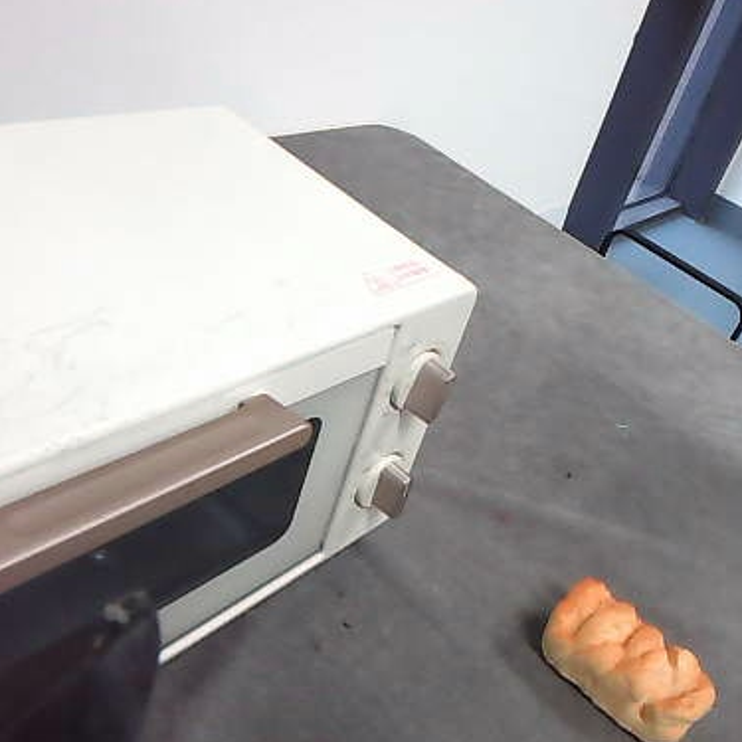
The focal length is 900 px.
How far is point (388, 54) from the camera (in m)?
1.048
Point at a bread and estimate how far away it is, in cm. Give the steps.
Pixel: (642, 679)
Edge pixels: (555, 609), (695, 720)
Size in the image = sqrt((695 - 555)**2 + (720 - 609)**2) = 179 px
Actual size ~ 10.2 cm
Distance = focal length * actual size / size in the image = 900 * 10.2 / 179 = 51.3 cm
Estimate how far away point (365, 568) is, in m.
0.569
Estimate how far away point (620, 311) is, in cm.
98.2
